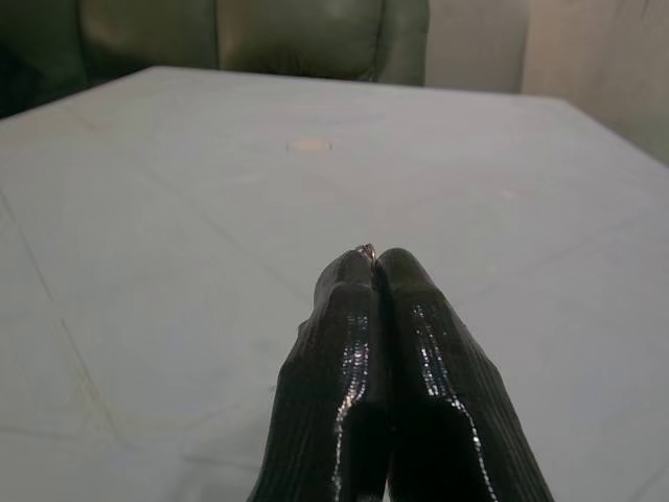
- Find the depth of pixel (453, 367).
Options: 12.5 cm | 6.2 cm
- 6.2 cm
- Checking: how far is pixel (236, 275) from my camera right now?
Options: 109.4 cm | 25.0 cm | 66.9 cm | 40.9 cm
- 25.0 cm
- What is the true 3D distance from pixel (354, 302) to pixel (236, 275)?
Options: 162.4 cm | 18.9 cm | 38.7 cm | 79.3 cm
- 18.9 cm
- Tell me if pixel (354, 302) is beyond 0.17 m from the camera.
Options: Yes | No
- No
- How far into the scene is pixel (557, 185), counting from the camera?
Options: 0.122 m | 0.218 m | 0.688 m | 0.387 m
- 0.387 m
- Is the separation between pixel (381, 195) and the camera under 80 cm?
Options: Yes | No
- Yes
